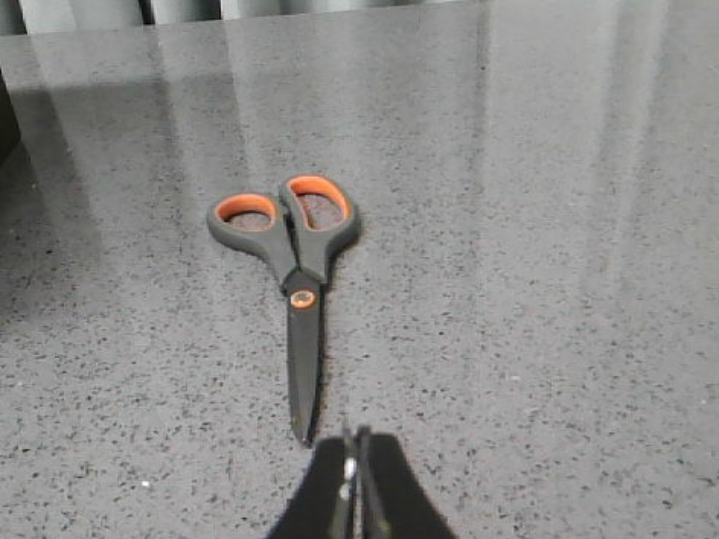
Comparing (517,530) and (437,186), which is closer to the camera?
(517,530)

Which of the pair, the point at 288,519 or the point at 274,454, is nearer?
the point at 288,519

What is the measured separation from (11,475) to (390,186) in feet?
0.838

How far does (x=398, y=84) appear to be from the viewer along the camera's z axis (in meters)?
0.581

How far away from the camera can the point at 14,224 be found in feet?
1.376

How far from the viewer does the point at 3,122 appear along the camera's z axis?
49.4cm

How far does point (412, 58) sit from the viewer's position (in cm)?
62.7

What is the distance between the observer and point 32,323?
0.343m

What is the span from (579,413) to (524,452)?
0.030 meters

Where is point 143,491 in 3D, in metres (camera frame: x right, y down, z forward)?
(-0.075, 0.077, 0.258)

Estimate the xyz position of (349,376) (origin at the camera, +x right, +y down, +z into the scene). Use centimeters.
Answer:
(-0.4, 4.4, 30.3)

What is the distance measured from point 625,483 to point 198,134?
14.62 inches

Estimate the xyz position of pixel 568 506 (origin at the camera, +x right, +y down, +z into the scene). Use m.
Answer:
(0.069, 0.078, 0.245)

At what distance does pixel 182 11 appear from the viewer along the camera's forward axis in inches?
29.23

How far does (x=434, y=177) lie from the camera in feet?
1.469

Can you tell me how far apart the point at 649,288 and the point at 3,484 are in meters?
0.278

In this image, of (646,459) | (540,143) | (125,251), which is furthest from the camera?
(540,143)

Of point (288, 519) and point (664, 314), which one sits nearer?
point (288, 519)

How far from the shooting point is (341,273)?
366 mm

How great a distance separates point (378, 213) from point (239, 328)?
11.8 cm

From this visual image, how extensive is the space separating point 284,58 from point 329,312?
14.37 inches

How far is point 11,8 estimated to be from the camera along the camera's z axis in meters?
0.737

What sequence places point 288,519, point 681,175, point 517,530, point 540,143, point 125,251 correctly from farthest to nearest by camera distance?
point 540,143 > point 681,175 > point 125,251 > point 517,530 > point 288,519
